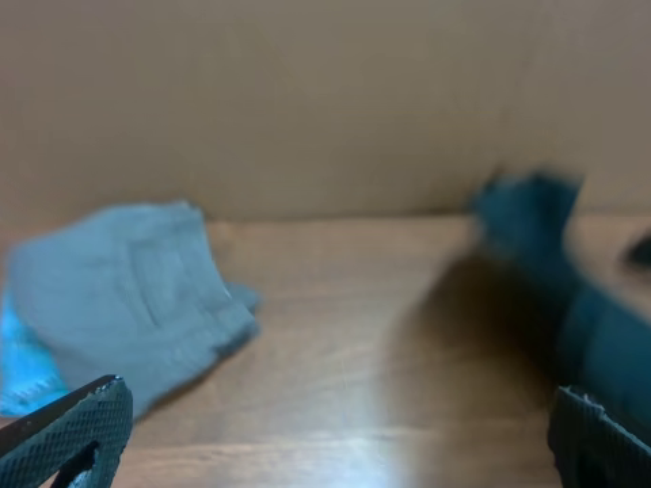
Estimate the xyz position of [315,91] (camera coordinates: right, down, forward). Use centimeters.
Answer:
(-1.3, -20.9, 60.3)

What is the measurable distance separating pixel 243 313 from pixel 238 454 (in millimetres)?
171

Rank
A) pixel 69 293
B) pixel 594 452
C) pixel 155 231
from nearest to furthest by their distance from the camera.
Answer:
pixel 594 452
pixel 69 293
pixel 155 231

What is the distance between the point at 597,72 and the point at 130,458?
31.91 inches

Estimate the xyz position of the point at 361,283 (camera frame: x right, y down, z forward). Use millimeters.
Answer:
(59, 65, 715)

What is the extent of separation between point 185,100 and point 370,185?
1.054 feet

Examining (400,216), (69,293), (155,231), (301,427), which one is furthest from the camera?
(400,216)

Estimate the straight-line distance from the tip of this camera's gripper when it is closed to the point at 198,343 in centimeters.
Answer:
48.8

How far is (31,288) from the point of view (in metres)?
0.522

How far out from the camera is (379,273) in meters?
0.732

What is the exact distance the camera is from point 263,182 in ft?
2.379

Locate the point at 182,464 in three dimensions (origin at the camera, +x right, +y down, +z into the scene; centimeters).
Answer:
(-17.0, 26.3, 52.9)

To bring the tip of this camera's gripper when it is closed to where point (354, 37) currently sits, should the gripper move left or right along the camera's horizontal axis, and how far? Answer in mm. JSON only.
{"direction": "right", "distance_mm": 34}

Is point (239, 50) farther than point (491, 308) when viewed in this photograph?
No

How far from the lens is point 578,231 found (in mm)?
829

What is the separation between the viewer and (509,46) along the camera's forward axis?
578 mm

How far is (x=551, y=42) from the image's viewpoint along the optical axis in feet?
1.897

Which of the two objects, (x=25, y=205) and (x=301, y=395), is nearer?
(x=301, y=395)

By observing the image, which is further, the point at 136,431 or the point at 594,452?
the point at 136,431

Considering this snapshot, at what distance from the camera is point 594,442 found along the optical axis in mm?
77

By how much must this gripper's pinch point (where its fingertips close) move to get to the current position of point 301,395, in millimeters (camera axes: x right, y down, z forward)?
(-34, 169, 497)

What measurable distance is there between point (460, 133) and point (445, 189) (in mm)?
120

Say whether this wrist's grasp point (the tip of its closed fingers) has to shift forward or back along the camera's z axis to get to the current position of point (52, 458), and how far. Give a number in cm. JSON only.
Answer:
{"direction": "back", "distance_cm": 2.1}

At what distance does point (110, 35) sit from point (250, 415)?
0.492 meters

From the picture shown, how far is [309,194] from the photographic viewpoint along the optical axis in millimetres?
757

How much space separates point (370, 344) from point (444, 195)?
315 millimetres

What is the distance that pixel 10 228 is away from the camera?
29.35 inches
